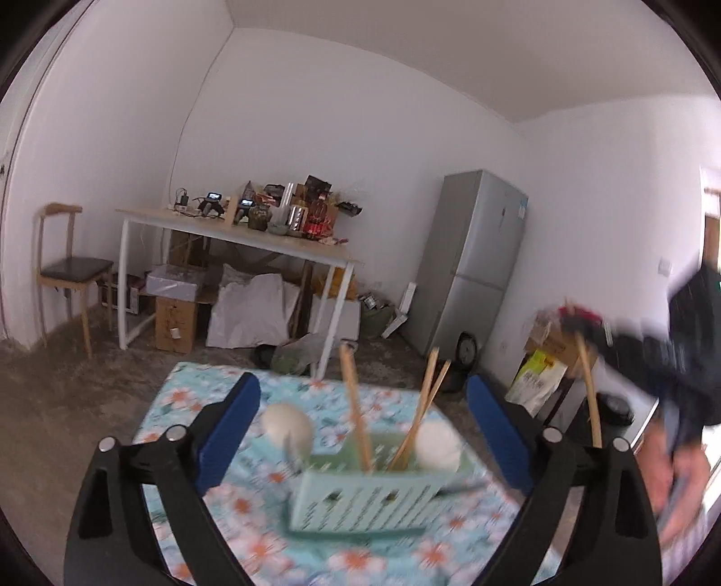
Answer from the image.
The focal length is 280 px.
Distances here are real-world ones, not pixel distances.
the spot at x=467, y=204 distance from the spot at x=373, y=149:
0.93 metres
distance from camera to the spot at x=467, y=204:
1.93 metres
closer to camera (the spot at x=248, y=105 vs the spot at x=304, y=445):
the spot at x=304, y=445
camera range to the spot at x=504, y=121:
2.27 metres
depth reading for the spot at x=373, y=149:
2.13 metres
depth at the spot at x=424, y=118:
2.13 metres
the spot at x=356, y=329 z-depth:
2.03 metres
range the spot at x=356, y=329 to the spot at x=248, y=105:
2.13 metres
